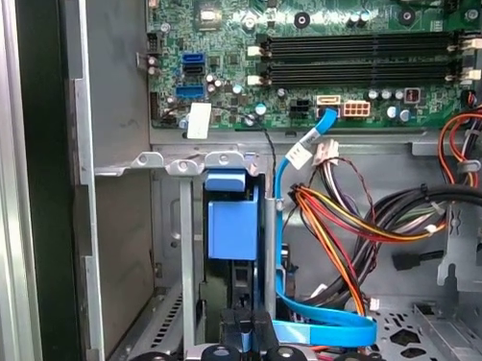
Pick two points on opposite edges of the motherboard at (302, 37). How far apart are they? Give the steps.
Actual span ≈ 24.3 cm
Edge pixels: (148, 37), (480, 37)
Span in the image = 480 - 148 = 332 px
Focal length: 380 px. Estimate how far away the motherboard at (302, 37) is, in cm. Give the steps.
Distance from the camera = focal length * actual span / span in the image = 380 * 24.3 / 332 = 27.8 cm
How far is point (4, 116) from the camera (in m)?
0.35
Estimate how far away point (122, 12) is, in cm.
26.4
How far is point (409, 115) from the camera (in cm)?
28.5
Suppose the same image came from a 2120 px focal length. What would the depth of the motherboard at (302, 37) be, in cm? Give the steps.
Distance from the camera = focal length * actual span / span in the image = 2120 * 24.3 / 332 = 155.2 cm
